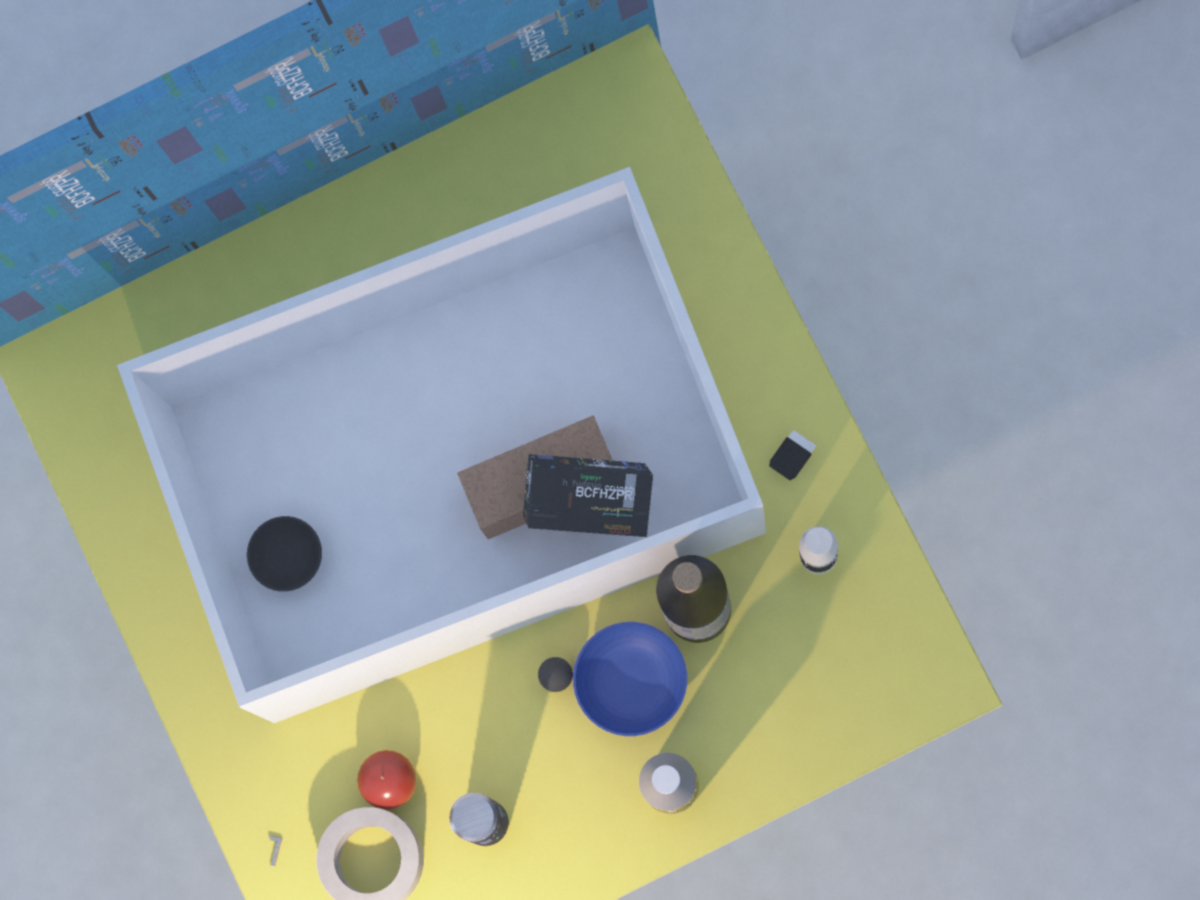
* **the bottle @ [694, 598] vs the spot at pixel [1078, 268] closest:** bottle @ [694, 598]
* **3D distance between the spot at pixel [1078, 268] and the bottle @ [694, 598] (centimeters):** 129
* **the bowl @ [630, 679] camera range (centimeters):** 354
* **sensor-to-spot at pixel [627, 523] distance (centimeters):** 343
* **the spot at pixel [732, 863] camera depth (centimeters):** 430
* **the spot at pixel [688, 802] z distance from camera (centimeters):** 345
